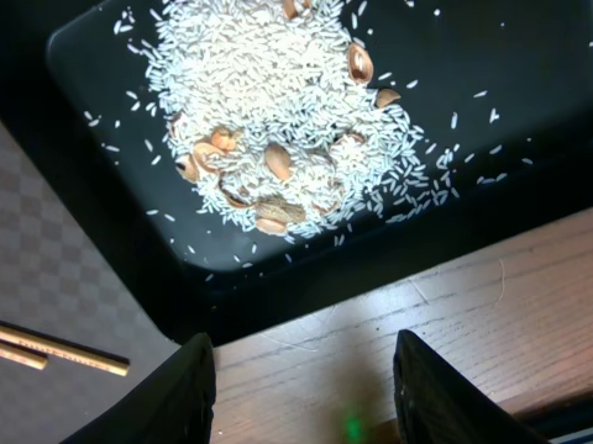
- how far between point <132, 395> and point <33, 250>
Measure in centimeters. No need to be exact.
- In the real scene, point <132, 395> and point <33, 250> are separated by 22 cm, point to point.
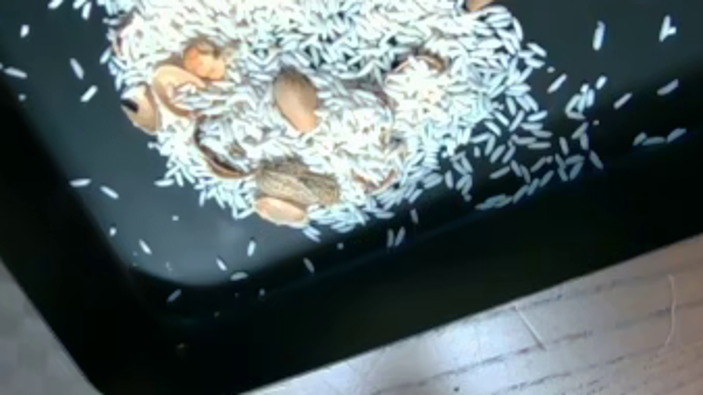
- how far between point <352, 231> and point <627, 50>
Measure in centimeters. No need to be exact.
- In the real scene, point <352, 231> and point <627, 50> are separated by 10 cm, point to point.
